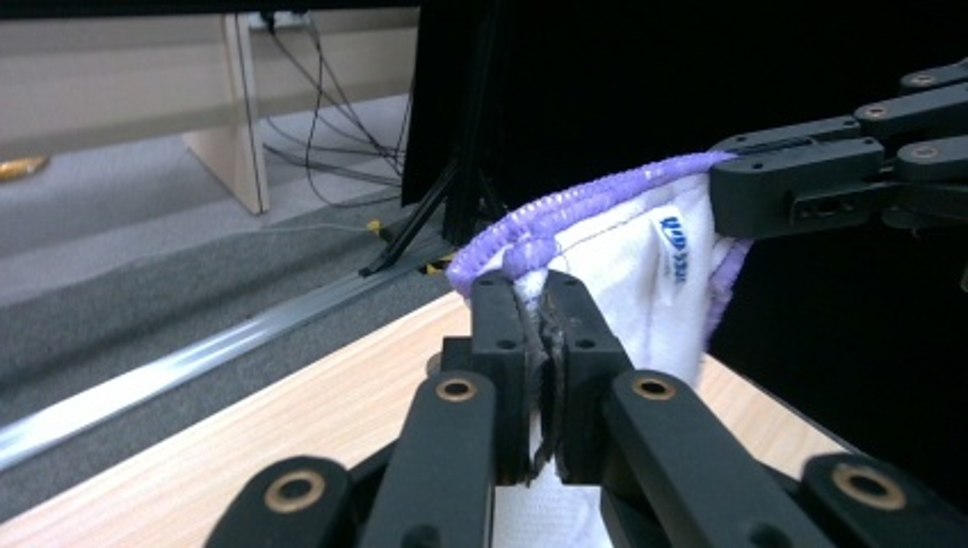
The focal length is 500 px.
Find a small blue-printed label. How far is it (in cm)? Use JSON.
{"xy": [667, 215], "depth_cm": 13.4}
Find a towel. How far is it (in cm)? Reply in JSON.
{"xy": [619, 231], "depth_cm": 12.7}
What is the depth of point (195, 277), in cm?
134.7
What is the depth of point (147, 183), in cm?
162.1
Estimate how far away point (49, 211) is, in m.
1.440
